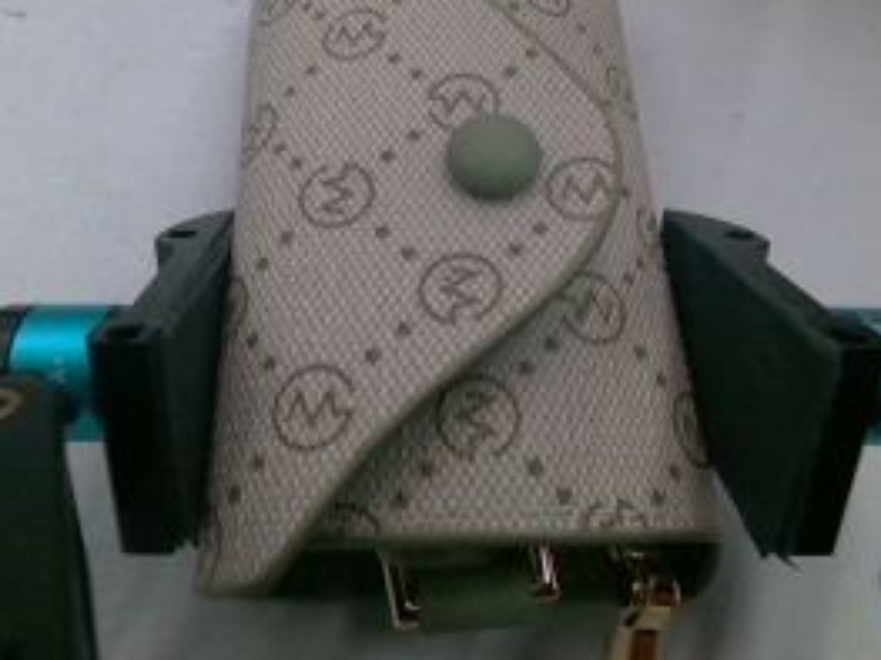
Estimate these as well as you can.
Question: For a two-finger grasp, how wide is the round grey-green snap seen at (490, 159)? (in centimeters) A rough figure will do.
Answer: Approx. 1 cm

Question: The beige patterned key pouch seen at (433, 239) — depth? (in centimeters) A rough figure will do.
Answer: Approx. 8 cm

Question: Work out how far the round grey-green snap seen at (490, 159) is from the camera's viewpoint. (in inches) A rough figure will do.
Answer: Approx. 3 in

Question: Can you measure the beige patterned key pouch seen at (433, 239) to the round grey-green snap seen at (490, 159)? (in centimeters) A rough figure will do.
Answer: Approx. 1 cm

